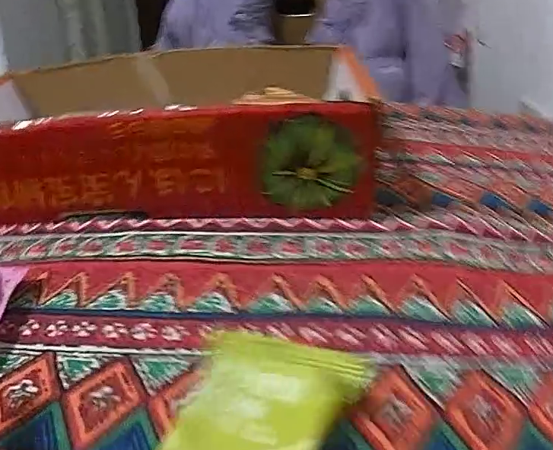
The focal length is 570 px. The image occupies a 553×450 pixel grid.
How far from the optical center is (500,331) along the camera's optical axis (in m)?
0.234

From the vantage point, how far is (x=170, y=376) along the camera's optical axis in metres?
0.207

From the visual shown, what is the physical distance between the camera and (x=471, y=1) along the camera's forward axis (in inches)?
69.31

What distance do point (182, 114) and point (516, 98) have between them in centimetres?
136.2

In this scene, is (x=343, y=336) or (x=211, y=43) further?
(x=211, y=43)

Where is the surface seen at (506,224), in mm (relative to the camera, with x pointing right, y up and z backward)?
(141, 7, -328)

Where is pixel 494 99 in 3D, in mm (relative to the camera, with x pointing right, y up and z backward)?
(664, 403, -1604)

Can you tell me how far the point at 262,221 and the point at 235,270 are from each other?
56 millimetres

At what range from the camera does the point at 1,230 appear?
33.2 cm

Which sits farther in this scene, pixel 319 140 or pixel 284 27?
pixel 284 27

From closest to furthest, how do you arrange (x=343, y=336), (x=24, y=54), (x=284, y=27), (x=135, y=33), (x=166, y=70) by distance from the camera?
(x=343, y=336) → (x=166, y=70) → (x=284, y=27) → (x=24, y=54) → (x=135, y=33)

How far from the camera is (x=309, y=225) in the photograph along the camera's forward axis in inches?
12.65

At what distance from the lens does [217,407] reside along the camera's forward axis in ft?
0.480

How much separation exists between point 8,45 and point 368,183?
276.2 cm

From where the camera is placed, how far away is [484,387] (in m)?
0.202

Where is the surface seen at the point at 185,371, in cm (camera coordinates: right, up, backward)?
(-3.5, -5.6, -21.1)

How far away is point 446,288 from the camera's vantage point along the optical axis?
26.4cm

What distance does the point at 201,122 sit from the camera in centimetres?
30.3

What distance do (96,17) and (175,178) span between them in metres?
4.011

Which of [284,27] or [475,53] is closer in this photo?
[284,27]

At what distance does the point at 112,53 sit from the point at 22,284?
4293 millimetres

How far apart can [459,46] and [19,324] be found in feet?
6.266

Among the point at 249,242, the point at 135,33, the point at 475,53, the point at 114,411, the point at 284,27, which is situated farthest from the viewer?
the point at 135,33
